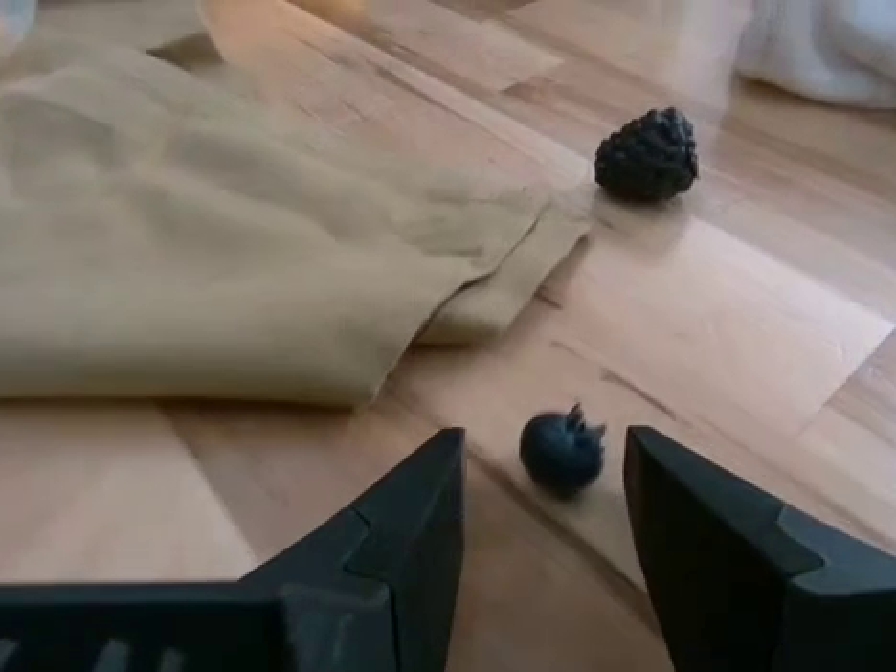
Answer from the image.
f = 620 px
How far is the small dark berry @ (560, 450) to the dark blackberry @ (646, 154)? Tell me briefly.
=> 9.0cm or so.
Width of the small dark berry please. Tell me briefly.
=> Maybe 1.6cm.
i need the depth for the dark blackberry
Tell me briefly.
=> Maybe 15.9cm.
